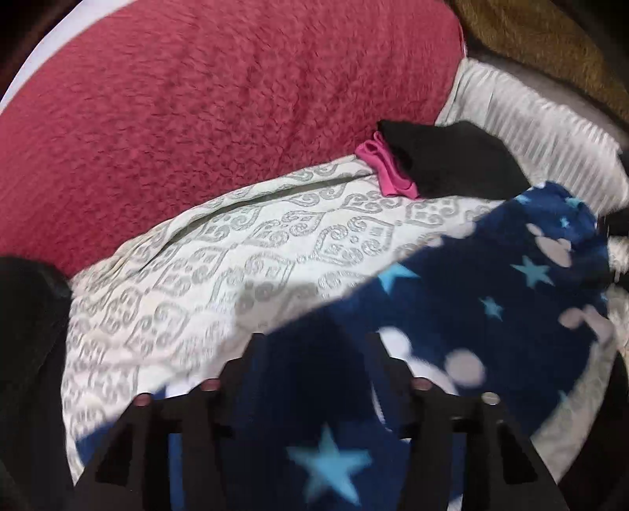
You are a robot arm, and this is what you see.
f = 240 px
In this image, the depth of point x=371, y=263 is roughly 27.3 cm.
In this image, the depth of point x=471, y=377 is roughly 14.9 cm.
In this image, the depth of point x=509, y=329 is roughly 16.6 cm.
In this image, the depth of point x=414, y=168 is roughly 31.4 cm.
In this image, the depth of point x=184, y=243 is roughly 31.6 cm.
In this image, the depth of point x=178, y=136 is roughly 27.5 cm.
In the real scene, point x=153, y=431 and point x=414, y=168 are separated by 38.7 cm, point to point.
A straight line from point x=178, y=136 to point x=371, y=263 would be 32.9 cm long.
